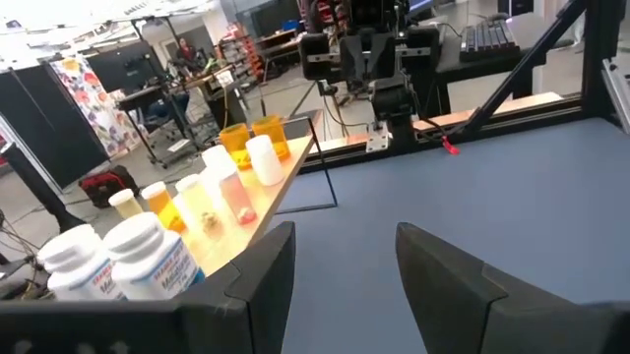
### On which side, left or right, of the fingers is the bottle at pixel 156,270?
left

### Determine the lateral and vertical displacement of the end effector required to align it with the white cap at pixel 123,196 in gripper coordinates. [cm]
left by 24.1 cm / down by 9.1 cm

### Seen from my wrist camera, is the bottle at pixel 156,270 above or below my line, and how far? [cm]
down by 8.2 cm

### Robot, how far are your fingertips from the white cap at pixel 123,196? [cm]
35.8 cm

